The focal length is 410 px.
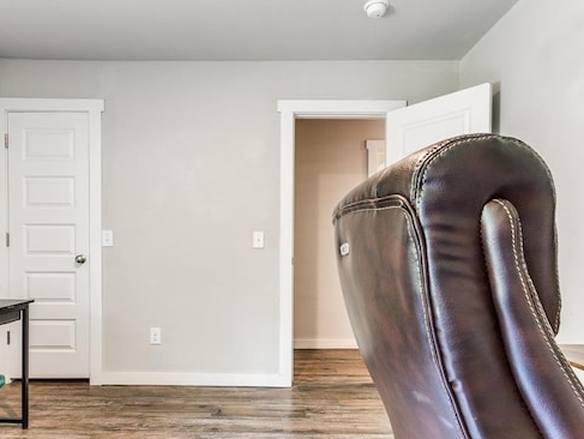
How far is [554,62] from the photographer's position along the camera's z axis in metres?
1.96

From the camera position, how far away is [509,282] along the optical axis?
15.7 inches

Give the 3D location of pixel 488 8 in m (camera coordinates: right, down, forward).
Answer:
(1.05, -1.13, 2.37)

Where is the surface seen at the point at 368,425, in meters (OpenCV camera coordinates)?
(0.42, 1.15, 2.25)

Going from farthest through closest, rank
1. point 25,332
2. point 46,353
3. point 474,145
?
point 46,353, point 25,332, point 474,145

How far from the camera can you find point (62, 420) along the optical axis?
7.25ft

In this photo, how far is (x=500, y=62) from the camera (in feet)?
8.06

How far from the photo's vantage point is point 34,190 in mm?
2856

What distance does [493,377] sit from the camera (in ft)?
1.28

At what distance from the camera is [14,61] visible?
9.46 feet

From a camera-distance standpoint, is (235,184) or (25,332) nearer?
(25,332)

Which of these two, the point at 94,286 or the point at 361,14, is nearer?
the point at 361,14

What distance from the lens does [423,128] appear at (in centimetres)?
270

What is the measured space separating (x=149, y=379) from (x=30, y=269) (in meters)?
1.15

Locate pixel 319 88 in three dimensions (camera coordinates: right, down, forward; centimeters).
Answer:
(19, -91, 298)

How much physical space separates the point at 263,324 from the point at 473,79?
2.14m

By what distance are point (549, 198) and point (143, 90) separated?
2.96 meters

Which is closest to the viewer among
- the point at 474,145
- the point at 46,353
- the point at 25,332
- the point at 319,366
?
the point at 474,145

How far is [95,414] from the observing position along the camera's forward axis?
230 cm

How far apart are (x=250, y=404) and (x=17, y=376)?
1.76m

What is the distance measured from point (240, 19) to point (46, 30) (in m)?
1.18

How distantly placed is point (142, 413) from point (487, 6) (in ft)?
9.76

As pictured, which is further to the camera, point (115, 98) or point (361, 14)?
point (115, 98)
